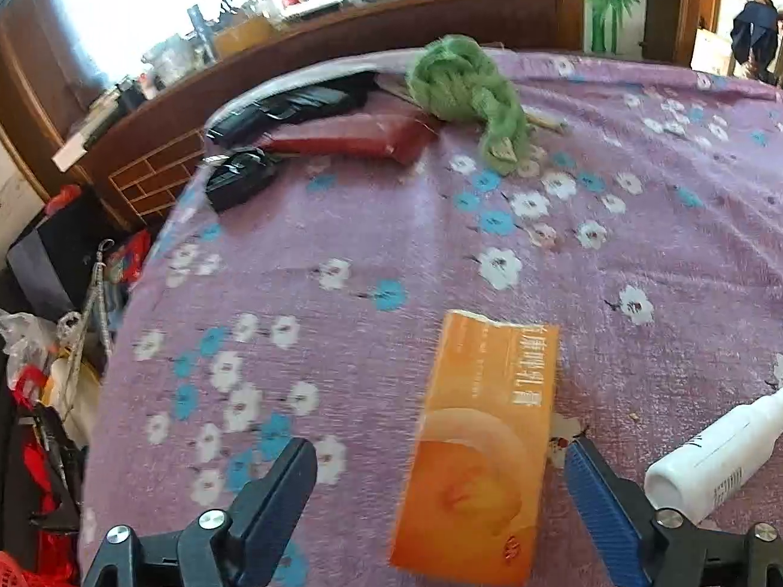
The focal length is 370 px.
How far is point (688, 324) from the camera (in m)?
0.158
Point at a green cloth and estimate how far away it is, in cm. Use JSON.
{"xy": [474, 88], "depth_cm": 23.2}
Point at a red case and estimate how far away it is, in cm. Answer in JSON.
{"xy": [354, 136], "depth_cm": 24.6}
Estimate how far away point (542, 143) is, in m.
0.246
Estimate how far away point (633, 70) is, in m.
0.303
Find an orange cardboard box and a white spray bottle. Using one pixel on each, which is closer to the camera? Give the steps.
Orange cardboard box: at (480, 449), depth ≈ 12.2 cm
White spray bottle: at (719, 455), depth ≈ 10.1 cm
Comparison: 10.1 < 12.2
Closer: white spray bottle
